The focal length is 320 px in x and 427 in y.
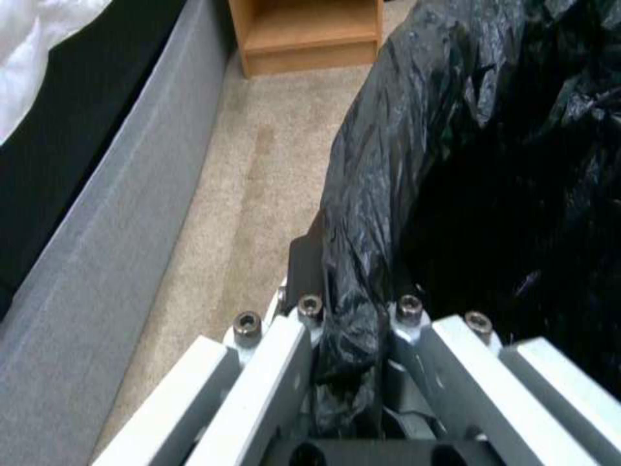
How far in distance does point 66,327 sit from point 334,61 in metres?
0.783

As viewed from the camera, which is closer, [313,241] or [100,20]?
[313,241]

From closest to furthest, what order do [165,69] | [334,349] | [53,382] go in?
1. [334,349]
2. [53,382]
3. [165,69]

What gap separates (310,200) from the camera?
2.179 ft

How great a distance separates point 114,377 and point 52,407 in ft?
0.317

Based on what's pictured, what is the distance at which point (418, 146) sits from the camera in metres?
0.109

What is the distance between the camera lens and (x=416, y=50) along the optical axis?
0.120 metres

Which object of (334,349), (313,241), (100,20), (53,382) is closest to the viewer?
(334,349)

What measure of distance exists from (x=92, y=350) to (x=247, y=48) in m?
0.708

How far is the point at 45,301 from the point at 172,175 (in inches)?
11.54

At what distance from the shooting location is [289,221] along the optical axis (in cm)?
64.2

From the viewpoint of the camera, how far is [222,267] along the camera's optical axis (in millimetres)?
603

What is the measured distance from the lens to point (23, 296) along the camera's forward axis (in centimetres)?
38.3

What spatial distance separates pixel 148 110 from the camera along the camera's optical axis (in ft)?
1.918

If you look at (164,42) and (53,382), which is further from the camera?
(164,42)

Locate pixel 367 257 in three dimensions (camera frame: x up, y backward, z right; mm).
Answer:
(-6, -95, 17)

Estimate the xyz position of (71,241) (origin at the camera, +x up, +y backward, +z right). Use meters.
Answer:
(-0.009, -0.430, -0.328)

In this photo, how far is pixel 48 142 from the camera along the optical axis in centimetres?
41.8

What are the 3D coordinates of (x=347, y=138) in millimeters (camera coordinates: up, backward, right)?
(27, -120, 14)

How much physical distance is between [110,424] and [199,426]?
522mm

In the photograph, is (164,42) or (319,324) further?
(164,42)

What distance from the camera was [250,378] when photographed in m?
0.074

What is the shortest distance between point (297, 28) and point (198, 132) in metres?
0.402
